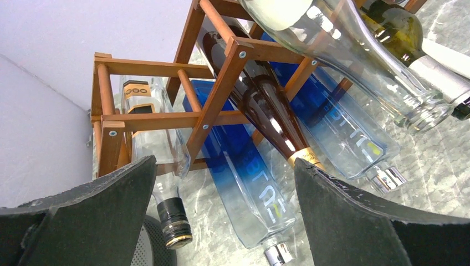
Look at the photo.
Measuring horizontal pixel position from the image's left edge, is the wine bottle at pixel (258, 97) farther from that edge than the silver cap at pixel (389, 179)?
no

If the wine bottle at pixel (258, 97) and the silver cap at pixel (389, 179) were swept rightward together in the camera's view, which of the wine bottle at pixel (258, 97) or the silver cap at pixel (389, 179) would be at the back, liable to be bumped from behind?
the wine bottle

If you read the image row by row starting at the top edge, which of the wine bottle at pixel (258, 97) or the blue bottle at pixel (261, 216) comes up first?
the wine bottle

